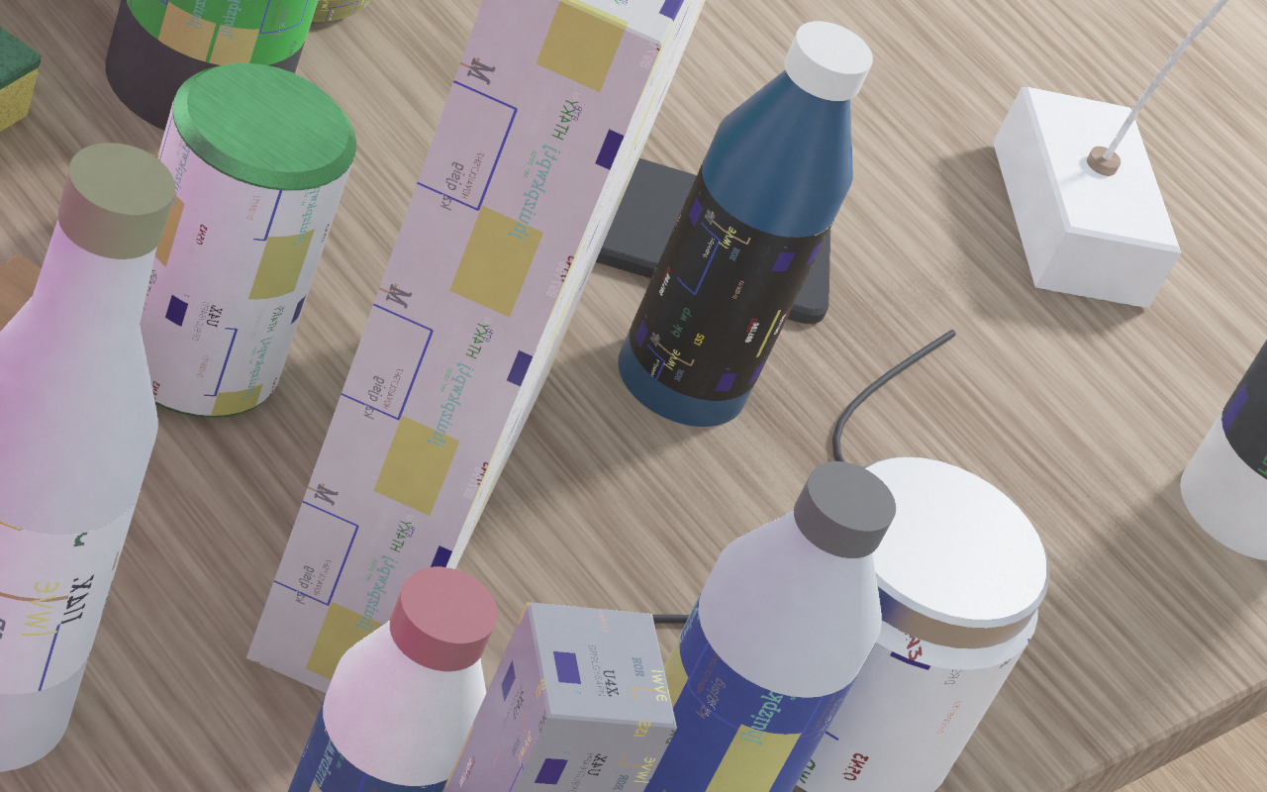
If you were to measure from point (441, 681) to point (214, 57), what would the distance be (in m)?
0.391

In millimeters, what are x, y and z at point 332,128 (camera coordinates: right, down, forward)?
(-106, -95, 1077)

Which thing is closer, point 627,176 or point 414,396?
point 414,396

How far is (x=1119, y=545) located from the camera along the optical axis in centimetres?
124.6

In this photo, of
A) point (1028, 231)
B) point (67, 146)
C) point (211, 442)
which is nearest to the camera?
point (211, 442)

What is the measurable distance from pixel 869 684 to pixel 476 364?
0.196m

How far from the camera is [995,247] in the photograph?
4.481ft

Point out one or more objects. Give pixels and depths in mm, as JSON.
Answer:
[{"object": "can", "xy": [240, 233], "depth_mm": 1064}]

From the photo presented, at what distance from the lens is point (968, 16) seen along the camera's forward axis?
149.7 centimetres

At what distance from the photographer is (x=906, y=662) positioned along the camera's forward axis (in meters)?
1.035

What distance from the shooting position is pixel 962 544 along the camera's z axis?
41.46 inches

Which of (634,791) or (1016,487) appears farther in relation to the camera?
(1016,487)

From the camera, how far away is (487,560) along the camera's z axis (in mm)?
1124

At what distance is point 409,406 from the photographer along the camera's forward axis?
3.161ft

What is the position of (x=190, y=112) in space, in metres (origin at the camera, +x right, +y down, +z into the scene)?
(-0.154, -0.098, 1.059)

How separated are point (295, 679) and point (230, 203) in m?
0.166

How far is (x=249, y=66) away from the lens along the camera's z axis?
108.7cm

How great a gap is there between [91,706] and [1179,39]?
2.474ft
